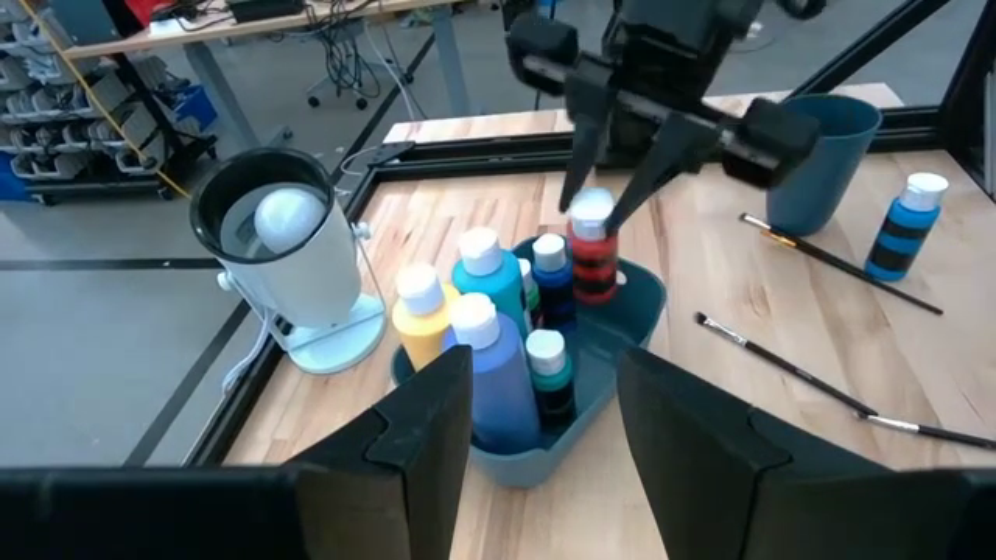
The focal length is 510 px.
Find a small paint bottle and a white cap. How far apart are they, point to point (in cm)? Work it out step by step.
Small paint bottle: pixel (593, 243), depth ≈ 32.5 cm
White cap: pixel (472, 310), depth ≈ 29.9 cm
Offset in the image plane ≈ 8.7 cm
Depth offset = 32.5 - 29.9 = 2.6 cm
Straight-line distance = sqrt(offset in the image plane^2 + depth offset^2) = sqrt(8.7^2 + 2.6^2) = 9.1 cm
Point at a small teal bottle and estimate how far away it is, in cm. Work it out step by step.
Location: (914, 210)
Opposite edges: (881, 278), (933, 174)
Apparent size = sqrt((933 - 881)^2 + (278 - 174)^2) = 116 px
Real size ≈ 10.0 cm
Distance = focal length * real size / apparent size = 510 * 10.0 / 116 = 44.0 cm
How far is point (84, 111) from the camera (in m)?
2.334
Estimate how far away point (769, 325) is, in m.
0.451
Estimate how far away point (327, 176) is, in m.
0.403
